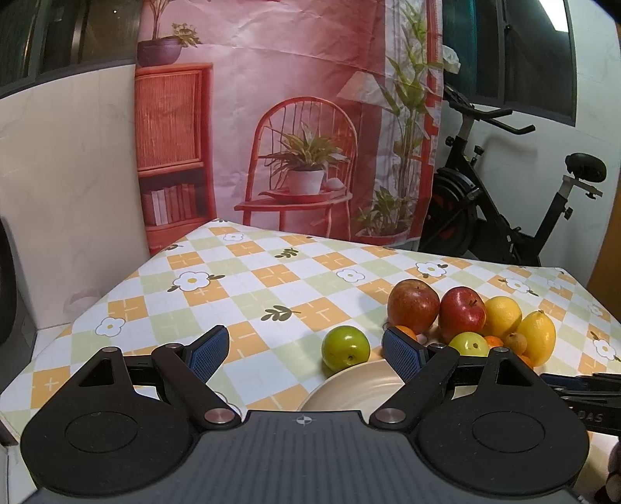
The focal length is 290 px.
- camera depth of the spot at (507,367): 74 mm
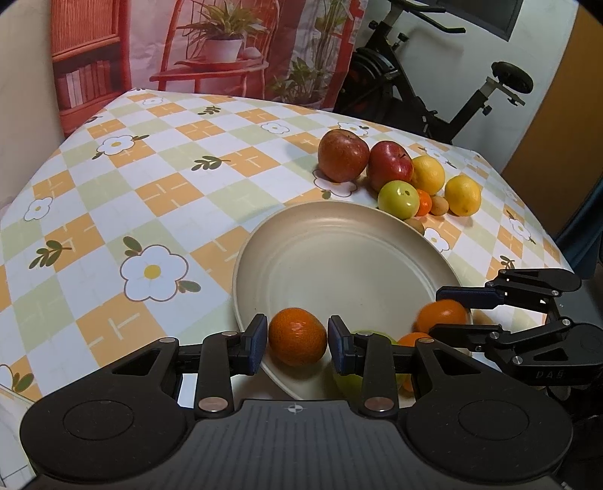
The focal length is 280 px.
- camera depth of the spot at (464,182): 318 mm
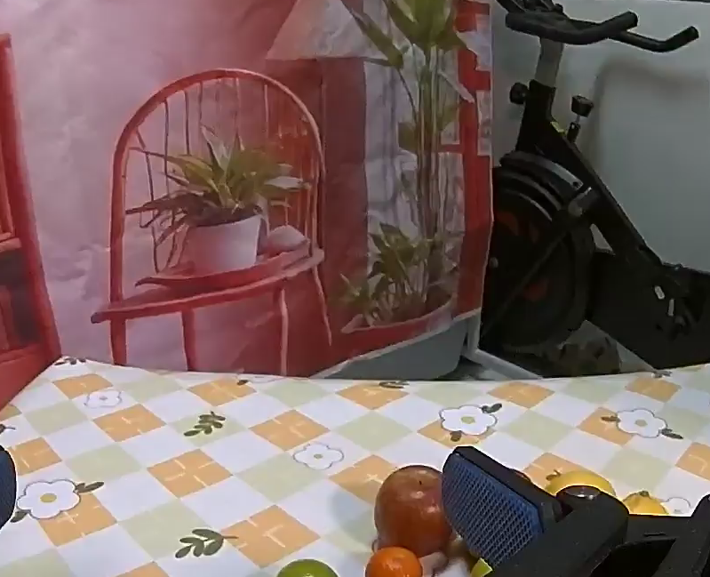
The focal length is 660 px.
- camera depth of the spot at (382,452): 574 mm
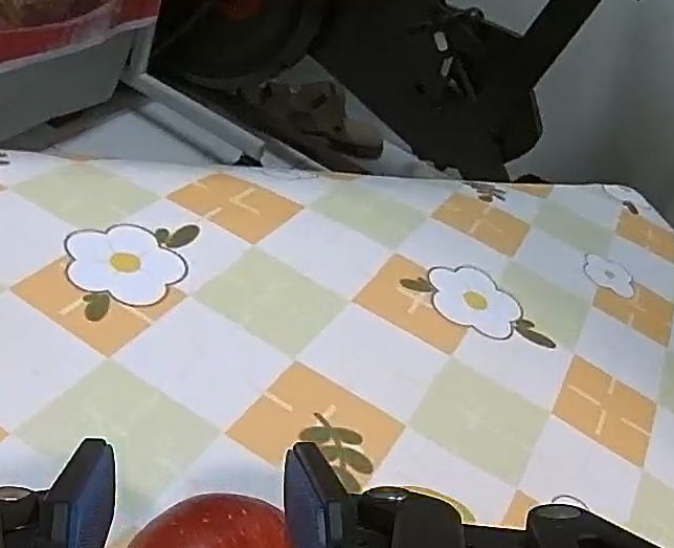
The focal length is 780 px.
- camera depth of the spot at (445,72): 1106 mm
